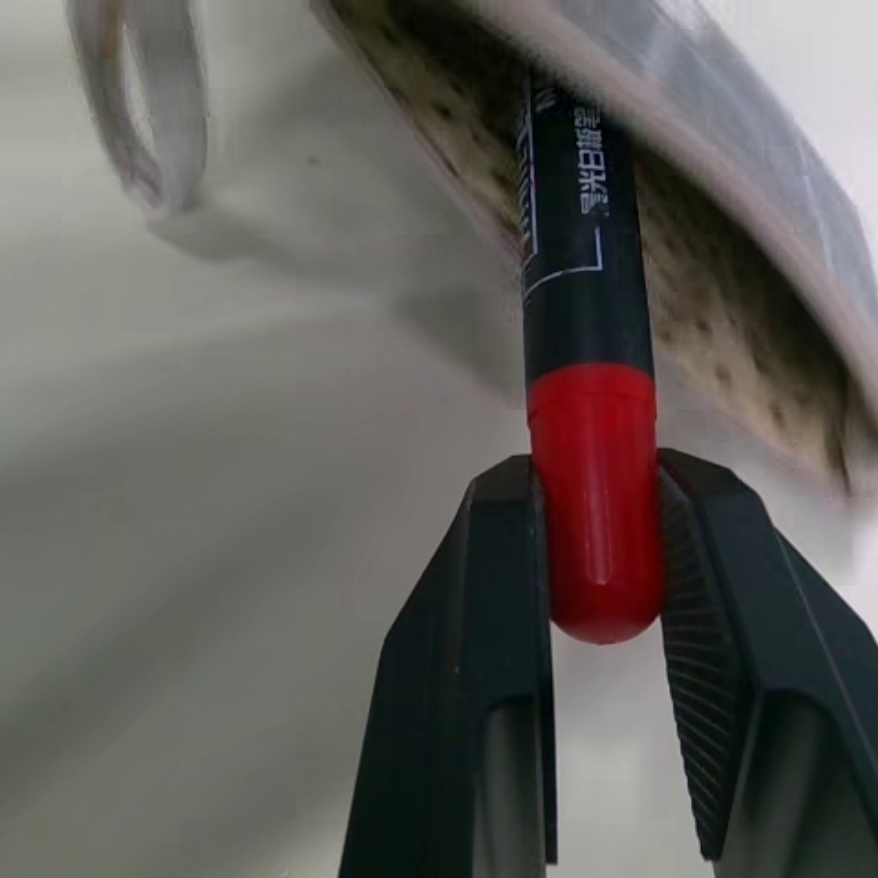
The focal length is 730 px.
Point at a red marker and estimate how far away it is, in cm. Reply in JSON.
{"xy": [584, 310], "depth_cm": 9.9}
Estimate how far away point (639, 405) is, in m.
0.096
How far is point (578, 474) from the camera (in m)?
0.091
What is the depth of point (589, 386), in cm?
9.5
